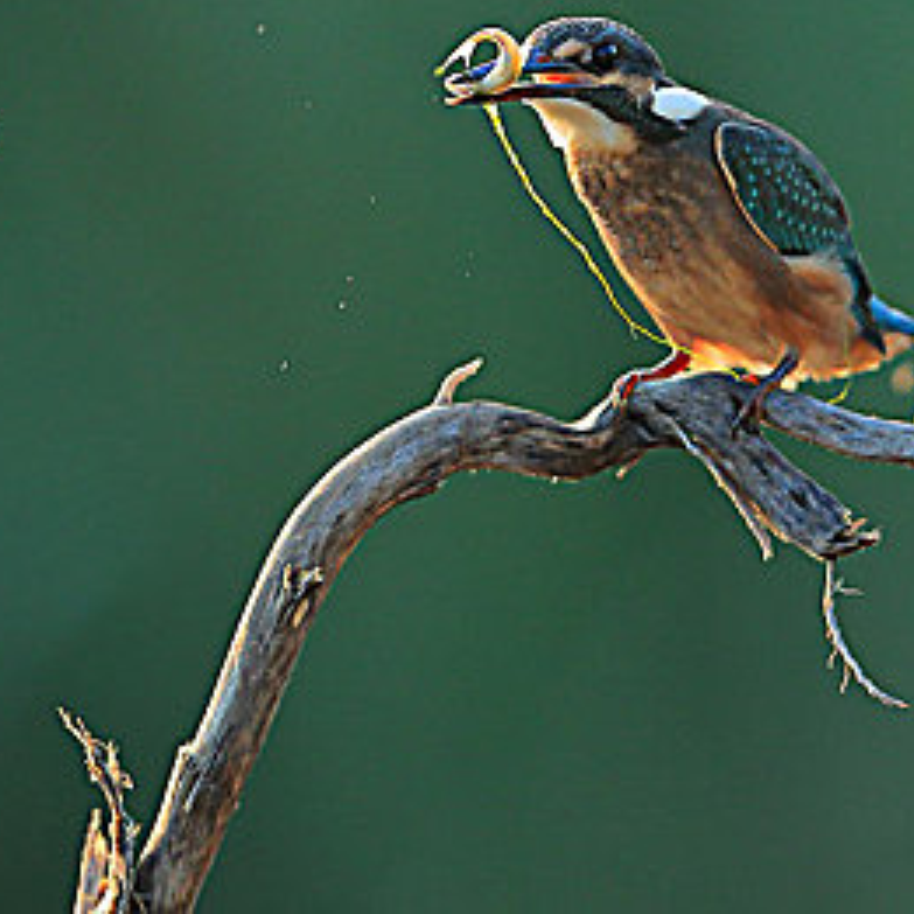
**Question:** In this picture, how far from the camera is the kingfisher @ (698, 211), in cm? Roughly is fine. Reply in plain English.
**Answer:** 77 cm or so.

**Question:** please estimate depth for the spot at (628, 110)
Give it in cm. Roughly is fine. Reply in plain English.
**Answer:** 76 cm, roughly.

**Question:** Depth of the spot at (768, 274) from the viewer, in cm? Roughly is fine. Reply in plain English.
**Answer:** Depth: 78 cm.

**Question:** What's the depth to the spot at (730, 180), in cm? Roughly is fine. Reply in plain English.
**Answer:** Depth: 77 cm.

